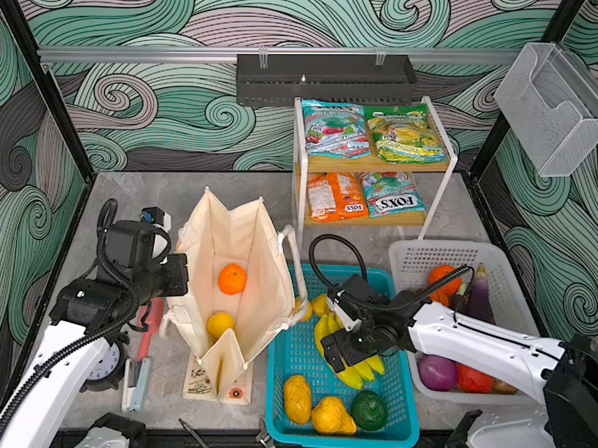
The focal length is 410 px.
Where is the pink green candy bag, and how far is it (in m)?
(339, 130), 0.796 m
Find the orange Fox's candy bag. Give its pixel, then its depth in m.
(333, 196), 0.935 m
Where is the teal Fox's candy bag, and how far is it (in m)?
(380, 186), 0.947 m
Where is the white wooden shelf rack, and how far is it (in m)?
(354, 165), 0.789 m
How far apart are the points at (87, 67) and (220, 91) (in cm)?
33.2
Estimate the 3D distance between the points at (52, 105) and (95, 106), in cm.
10.2
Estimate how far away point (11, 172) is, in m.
0.91
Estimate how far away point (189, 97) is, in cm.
108.0
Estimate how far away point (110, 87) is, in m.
1.06
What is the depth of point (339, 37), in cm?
95.7
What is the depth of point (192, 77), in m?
1.03
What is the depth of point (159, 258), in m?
0.63
